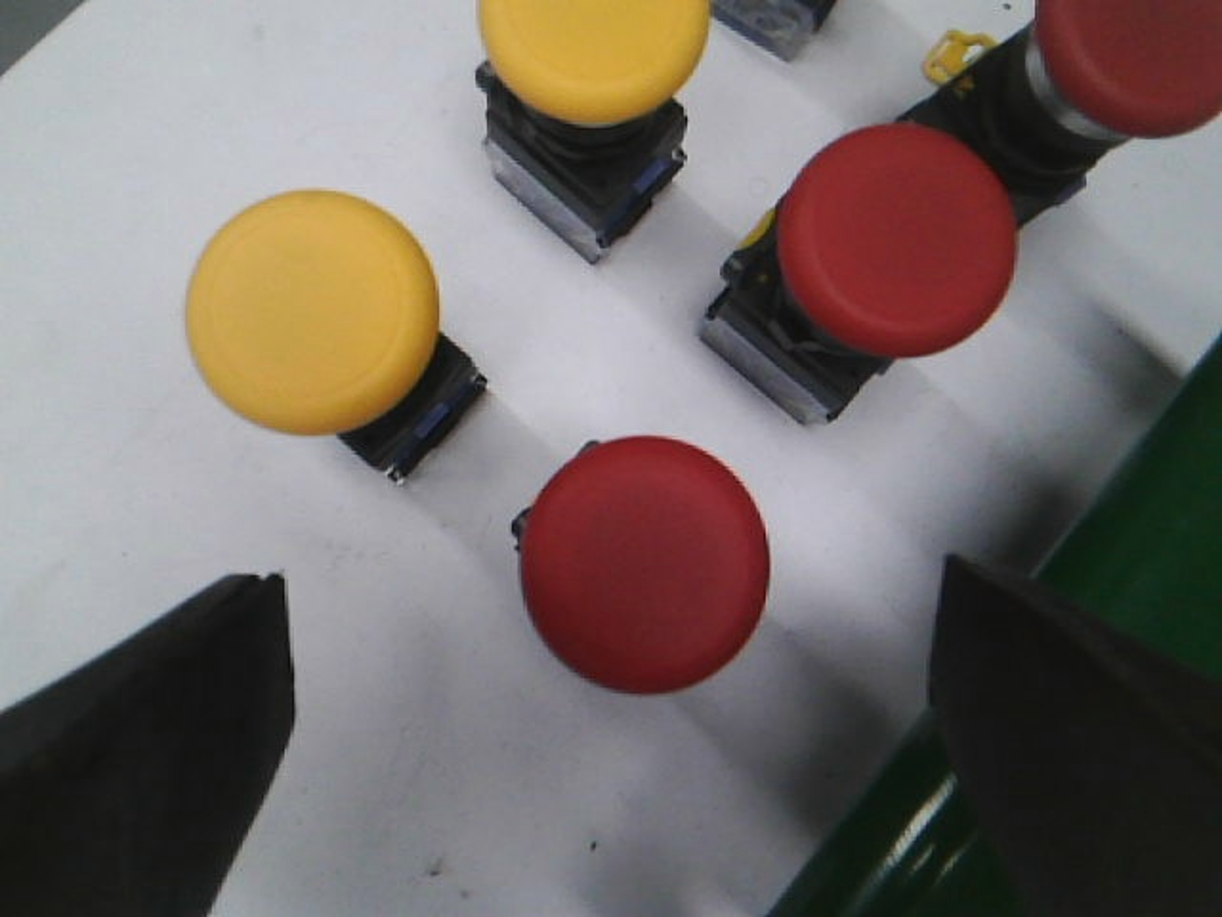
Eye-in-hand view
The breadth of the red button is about 4 cm.
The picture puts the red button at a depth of 14 cm.
